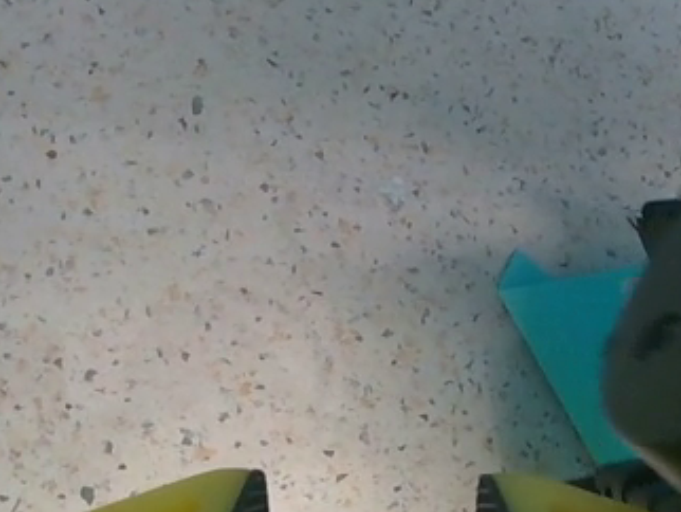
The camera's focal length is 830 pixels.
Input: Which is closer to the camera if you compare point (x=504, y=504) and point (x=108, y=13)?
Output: Point (x=504, y=504) sits closer.
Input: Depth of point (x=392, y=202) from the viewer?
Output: Roughly 24.9 cm.
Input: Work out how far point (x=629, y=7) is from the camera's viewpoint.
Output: 29.5 cm.
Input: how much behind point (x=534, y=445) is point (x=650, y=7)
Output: Around 4.3 cm, I think.
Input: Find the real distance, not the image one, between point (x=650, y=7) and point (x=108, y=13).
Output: Approximately 19.6 cm.
